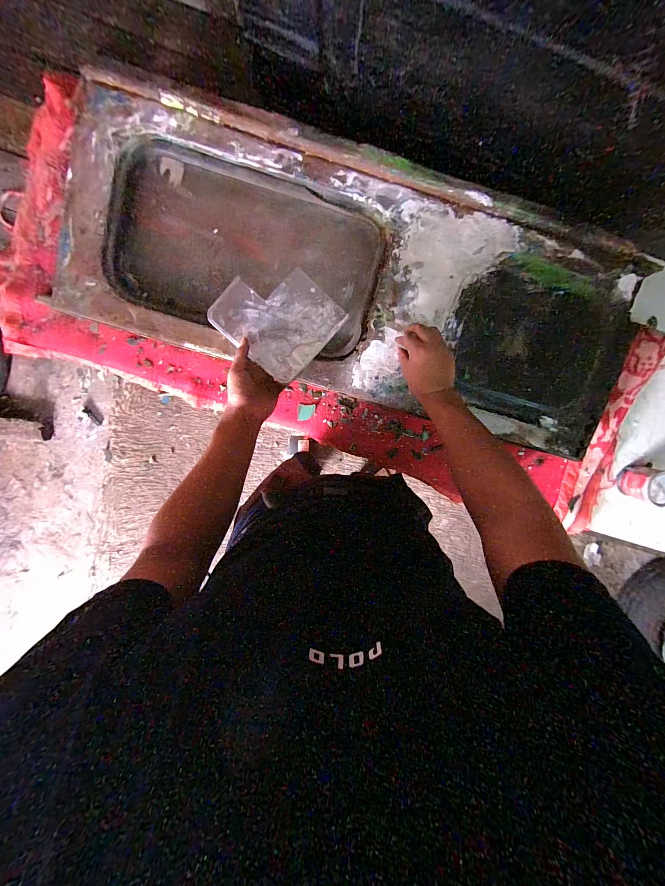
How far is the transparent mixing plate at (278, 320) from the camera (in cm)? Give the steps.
Endpoints: (233, 280), (317, 355)
True size ≈ 17.8 cm
Size in pixels = sqrt((317 - 233)^2 + (355 - 280)^2) = 113 px
Focal length ≈ 330 px
Distance = focal length * true size / size in pixels = 330 * 17.8 / 113 = 52.0 cm
